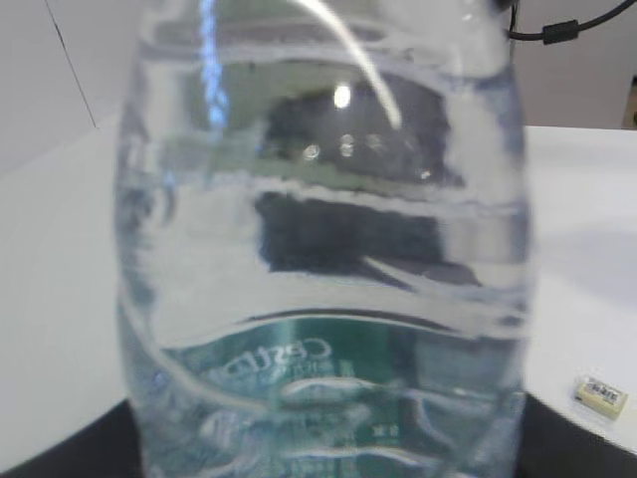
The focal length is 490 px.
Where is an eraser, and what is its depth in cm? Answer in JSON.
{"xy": [599, 395], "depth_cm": 39.2}
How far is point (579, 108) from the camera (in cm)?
188.0
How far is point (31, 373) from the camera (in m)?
0.501
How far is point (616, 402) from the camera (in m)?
0.386
